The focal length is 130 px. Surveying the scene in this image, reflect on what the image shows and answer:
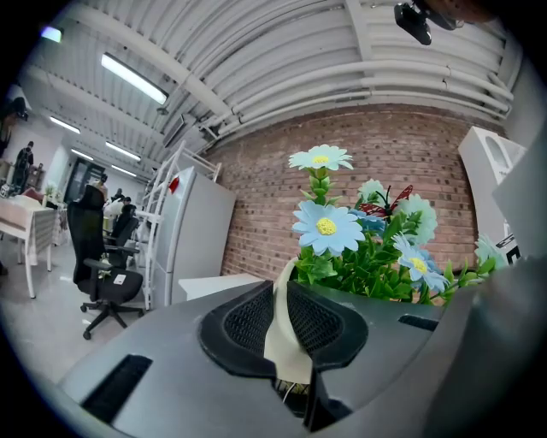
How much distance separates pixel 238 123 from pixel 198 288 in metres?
1.842

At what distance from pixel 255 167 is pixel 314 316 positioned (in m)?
1.497

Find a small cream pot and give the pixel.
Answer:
(288, 343)

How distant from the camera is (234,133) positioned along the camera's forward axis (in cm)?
189.2

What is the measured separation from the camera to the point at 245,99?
54.36 inches

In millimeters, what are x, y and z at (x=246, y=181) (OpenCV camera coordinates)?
(-333, -414, 1421)

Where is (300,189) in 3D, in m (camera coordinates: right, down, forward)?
(0.206, -0.242, 1.062)

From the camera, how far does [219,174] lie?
1.781m

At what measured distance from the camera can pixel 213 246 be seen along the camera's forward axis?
3.708 feet

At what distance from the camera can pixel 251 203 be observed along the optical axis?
129.9 cm

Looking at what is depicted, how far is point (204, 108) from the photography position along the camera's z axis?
1.573m

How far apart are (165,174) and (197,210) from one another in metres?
1.684

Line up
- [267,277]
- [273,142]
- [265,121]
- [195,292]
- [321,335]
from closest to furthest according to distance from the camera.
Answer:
[321,335] < [195,292] < [267,277] < [273,142] < [265,121]

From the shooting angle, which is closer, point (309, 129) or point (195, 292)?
point (195, 292)

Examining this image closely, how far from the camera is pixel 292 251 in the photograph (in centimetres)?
97.3

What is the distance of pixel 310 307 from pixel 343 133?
4.441 feet

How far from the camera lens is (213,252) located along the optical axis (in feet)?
3.726

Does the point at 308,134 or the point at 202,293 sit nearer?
the point at 202,293
